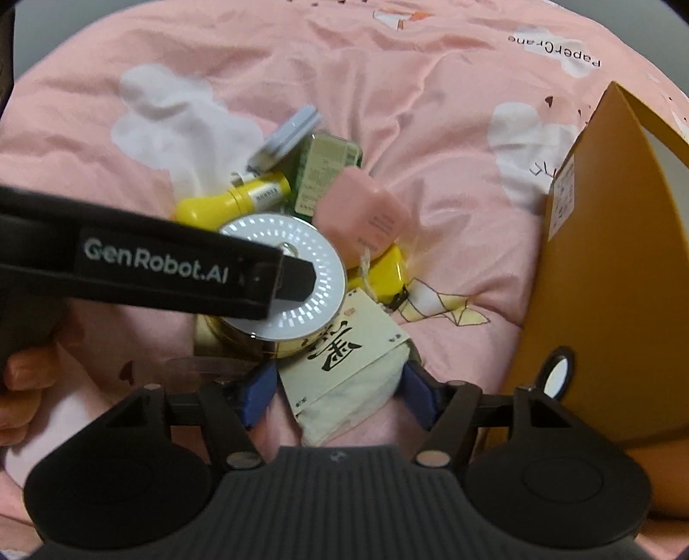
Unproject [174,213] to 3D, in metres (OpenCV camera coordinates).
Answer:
(-0.113, -0.052, 0.197)

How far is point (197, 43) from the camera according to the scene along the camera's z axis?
0.653ft

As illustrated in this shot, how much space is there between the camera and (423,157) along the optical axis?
23.3 centimetres

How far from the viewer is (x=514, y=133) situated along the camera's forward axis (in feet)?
0.746

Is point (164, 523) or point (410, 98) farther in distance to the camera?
point (410, 98)

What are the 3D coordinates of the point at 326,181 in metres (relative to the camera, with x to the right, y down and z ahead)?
(-0.009, -0.076, 0.218)

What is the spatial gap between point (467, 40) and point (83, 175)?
438mm

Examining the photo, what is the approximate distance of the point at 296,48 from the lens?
0.778 feet

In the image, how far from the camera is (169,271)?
79 mm

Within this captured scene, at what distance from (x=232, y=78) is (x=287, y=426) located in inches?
10.66

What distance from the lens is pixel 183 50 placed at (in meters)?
0.195

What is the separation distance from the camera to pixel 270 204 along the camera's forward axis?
0.216 metres

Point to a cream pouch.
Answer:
(349, 379)

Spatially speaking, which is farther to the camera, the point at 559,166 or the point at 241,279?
the point at 559,166

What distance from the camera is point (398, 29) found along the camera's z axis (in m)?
0.303

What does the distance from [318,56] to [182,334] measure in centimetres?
25.4

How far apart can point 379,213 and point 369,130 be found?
10.6 cm

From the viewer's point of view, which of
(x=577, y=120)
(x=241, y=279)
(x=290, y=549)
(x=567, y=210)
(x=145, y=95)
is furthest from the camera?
(x=577, y=120)
